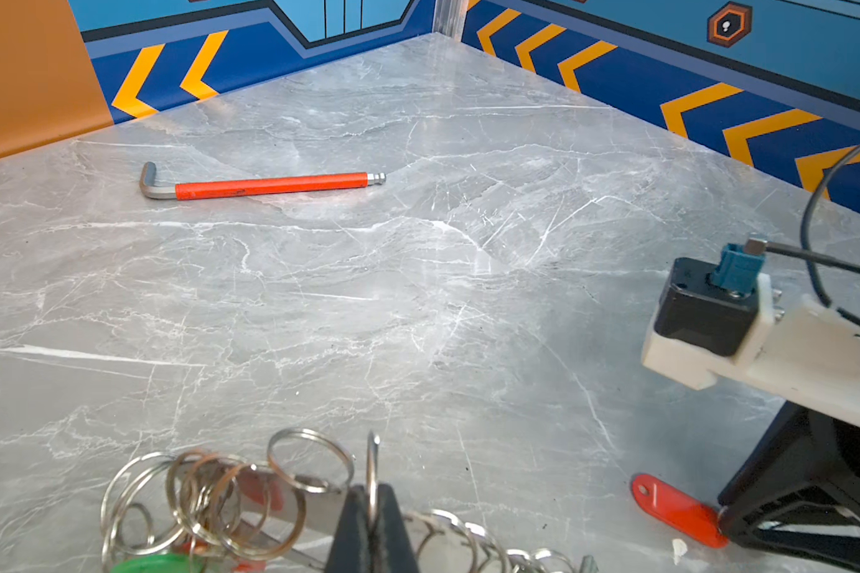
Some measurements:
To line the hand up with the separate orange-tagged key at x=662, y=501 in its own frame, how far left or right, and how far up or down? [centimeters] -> right by 16.7; down by 12.8
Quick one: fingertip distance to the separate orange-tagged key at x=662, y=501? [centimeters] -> 23.0
